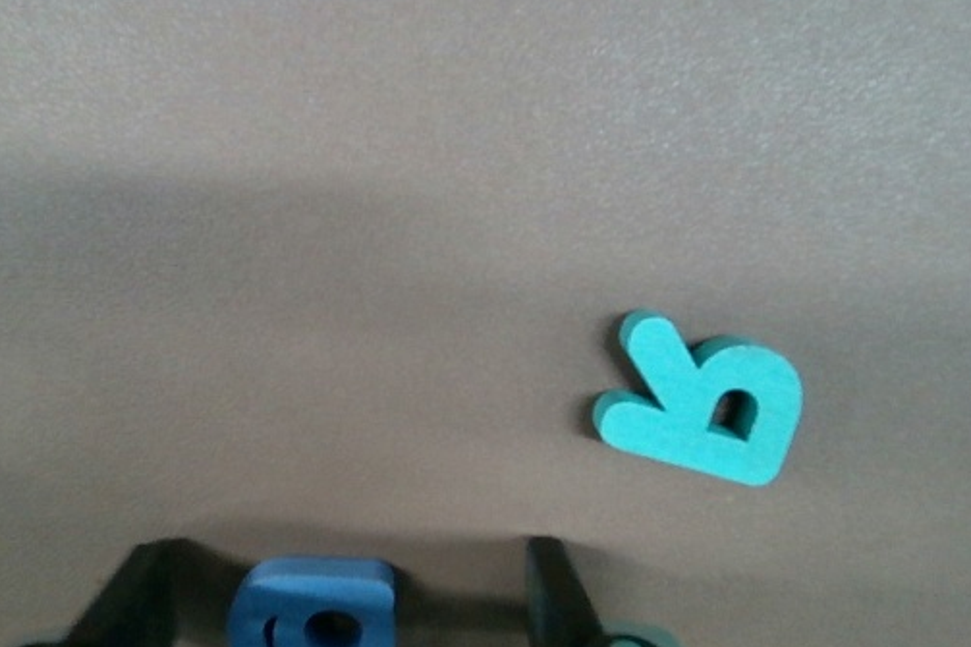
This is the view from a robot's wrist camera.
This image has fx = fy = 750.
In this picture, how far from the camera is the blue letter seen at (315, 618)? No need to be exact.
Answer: 15 cm
